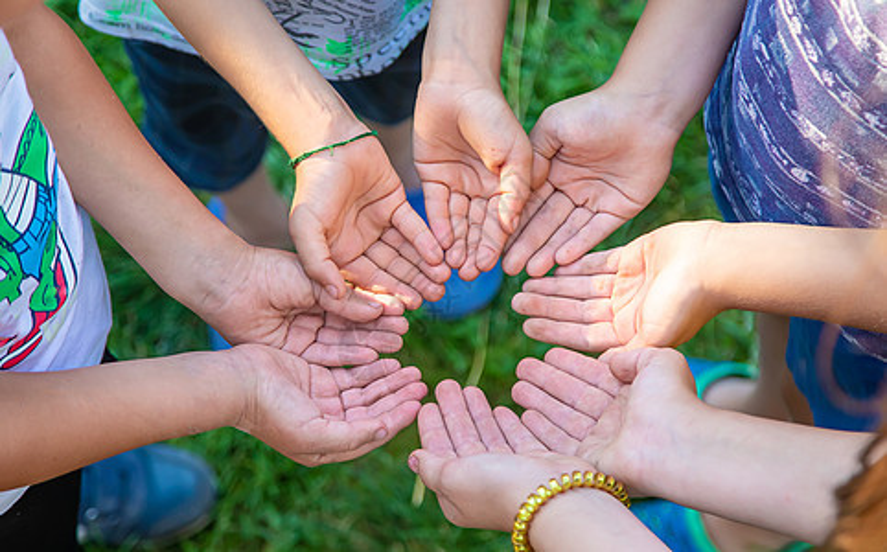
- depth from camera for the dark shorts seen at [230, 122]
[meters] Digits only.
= 1.25
